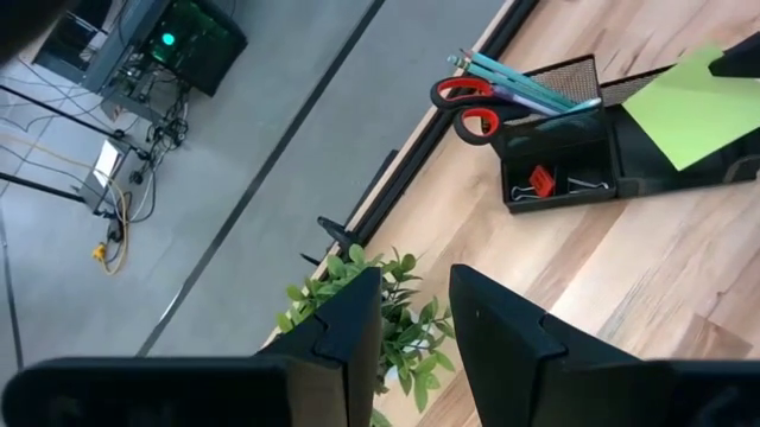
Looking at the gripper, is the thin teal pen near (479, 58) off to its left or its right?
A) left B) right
B) right
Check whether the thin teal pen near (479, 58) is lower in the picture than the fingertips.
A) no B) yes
A) no
